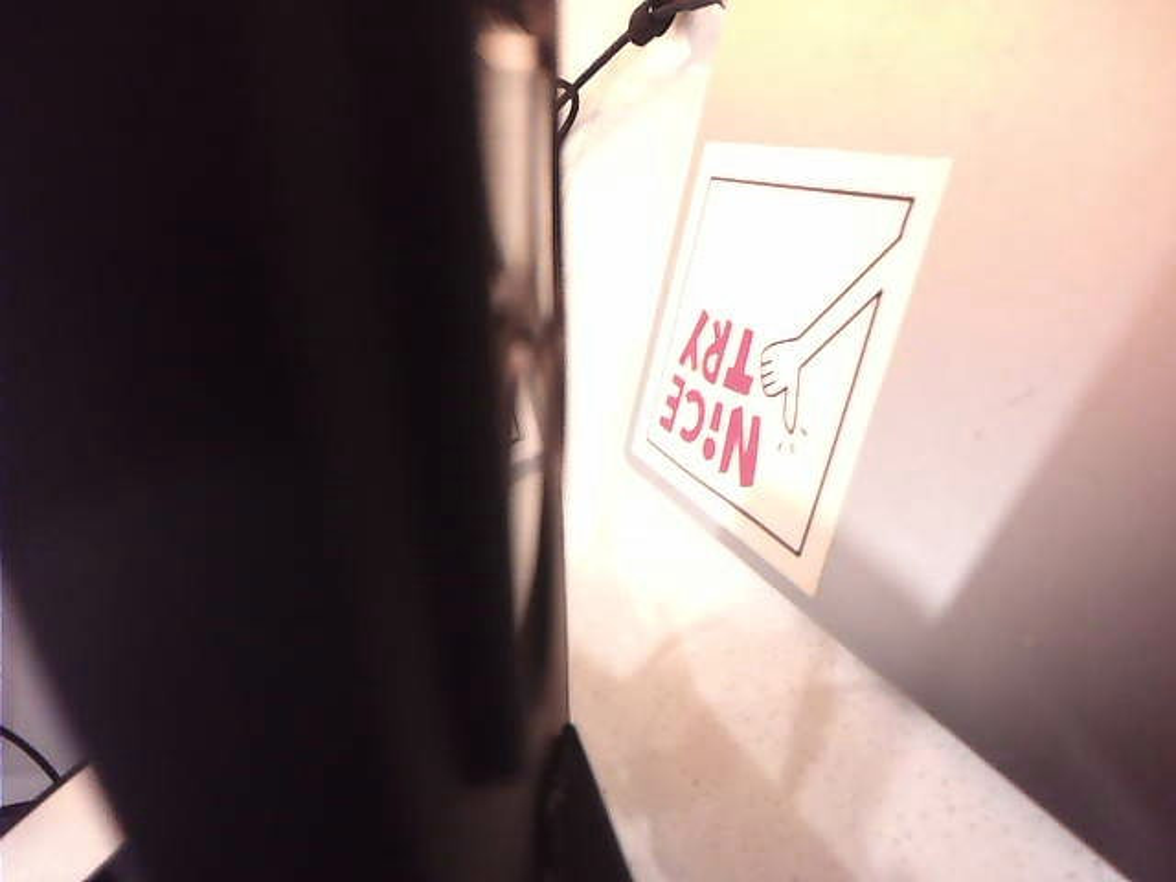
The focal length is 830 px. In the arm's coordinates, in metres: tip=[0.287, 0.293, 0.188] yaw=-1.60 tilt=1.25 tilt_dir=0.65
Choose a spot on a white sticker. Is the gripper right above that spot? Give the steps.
White sticker: at (802, 243)
Where the gripper would land: (1011, 752)
Offset right in the picture ≈ -0.035 m
Offset up in the picture ≈ 0.106 m
Picture right, in the arm's axes = (cos(yaw), sin(yaw)) = (cos(-1.60), sin(-1.60)) = (-0.029, -1.000)
Picture up, in the arm's axes = (-sin(yaw), cos(yaw)) = (1.000, -0.029)
Move = offset right · picture right + offset up · picture up = -0.035 · (-0.029, -1.000) + 0.106 · (1.000, -0.029) = (0.107, 0.032) m
Target = tip + move = (0.287, 0.293) + (0.107, 0.032) = (0.394, 0.325) m
Distance to move = √(0.107² + 0.032²) = 0.112 m
Lined up (within 0.02 m)? 0.112 ≥ 0.02, so no
